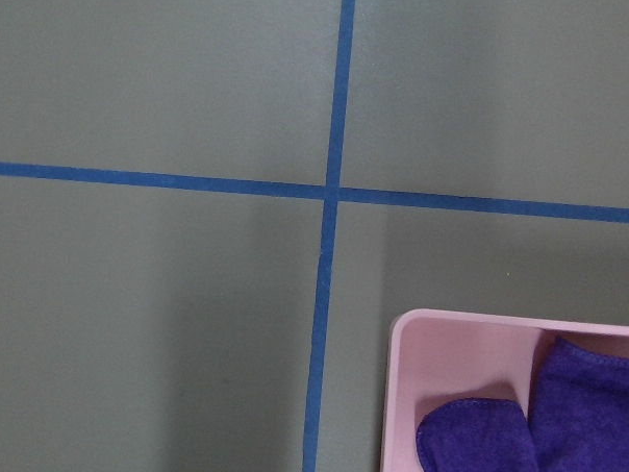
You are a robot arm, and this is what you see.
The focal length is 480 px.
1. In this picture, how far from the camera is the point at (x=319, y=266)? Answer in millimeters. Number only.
343
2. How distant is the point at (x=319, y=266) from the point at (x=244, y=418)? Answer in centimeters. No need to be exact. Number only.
12
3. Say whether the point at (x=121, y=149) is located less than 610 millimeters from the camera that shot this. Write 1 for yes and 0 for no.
1
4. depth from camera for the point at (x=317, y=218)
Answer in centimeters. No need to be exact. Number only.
35
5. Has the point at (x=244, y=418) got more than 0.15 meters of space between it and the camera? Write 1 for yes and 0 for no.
1
